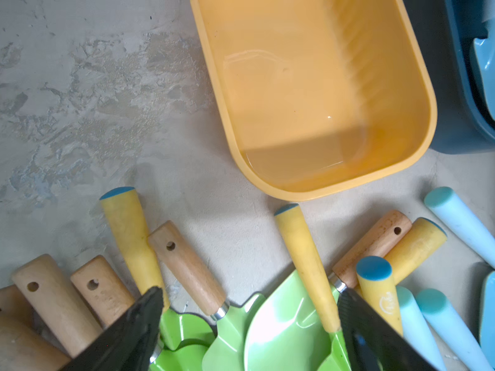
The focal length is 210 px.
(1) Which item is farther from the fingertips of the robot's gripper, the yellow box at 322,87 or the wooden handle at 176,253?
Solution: the yellow box
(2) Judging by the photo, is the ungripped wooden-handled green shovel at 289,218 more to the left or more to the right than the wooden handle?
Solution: right
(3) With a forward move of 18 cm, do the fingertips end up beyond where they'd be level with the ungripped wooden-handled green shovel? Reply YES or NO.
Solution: YES
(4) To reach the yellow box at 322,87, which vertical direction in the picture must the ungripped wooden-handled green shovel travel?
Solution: up
